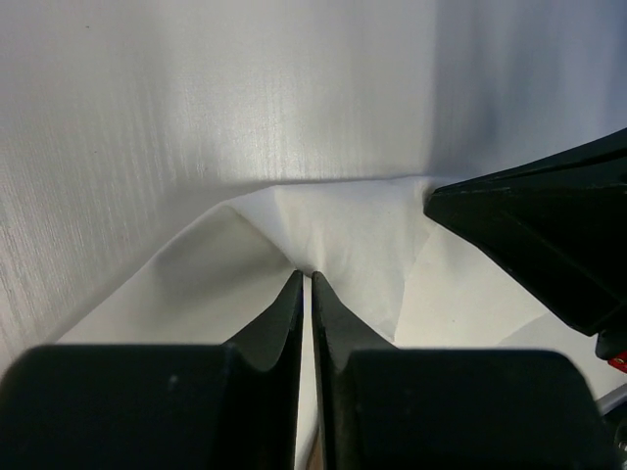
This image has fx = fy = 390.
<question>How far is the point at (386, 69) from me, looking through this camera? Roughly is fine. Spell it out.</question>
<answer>Fifteen centimetres.</answer>
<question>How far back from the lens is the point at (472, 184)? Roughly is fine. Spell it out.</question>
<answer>Sixteen centimetres.</answer>
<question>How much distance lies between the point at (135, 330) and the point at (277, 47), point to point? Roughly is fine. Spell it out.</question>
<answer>Eleven centimetres.</answer>
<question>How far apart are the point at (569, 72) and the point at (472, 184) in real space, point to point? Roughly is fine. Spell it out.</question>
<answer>Ten centimetres.</answer>
